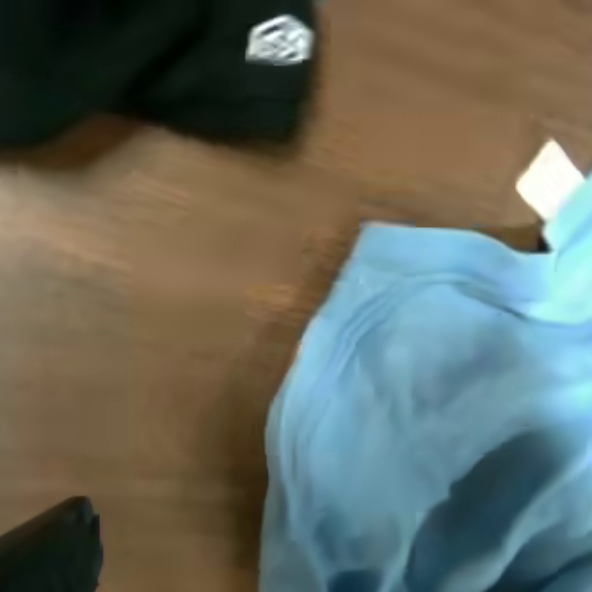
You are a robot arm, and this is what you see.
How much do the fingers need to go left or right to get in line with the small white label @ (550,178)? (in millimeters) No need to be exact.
Right by 79 millimeters
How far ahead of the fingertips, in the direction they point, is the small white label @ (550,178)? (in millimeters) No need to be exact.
171 millimeters
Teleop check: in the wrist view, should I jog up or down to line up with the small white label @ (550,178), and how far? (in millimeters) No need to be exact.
Up by 20 millimeters
